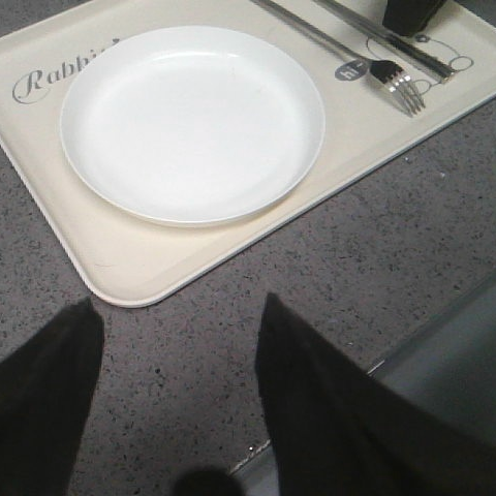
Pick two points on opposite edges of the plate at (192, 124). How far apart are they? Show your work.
Physical span ≈ 18.2 cm
Edges: (60, 126), (323, 126)
Span in the image = 323 - 60 = 263 px
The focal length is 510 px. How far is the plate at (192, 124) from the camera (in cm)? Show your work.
Distance = focal length * physical span / span in the image = 510 * 18.2 / 263 = 35.3 cm
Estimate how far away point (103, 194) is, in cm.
32.7
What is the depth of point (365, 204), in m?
0.329
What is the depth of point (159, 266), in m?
0.311
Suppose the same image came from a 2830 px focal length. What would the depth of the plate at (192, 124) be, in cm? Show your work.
Distance = focal length * physical span / span in the image = 2830 * 18.2 / 263 = 195.8 cm
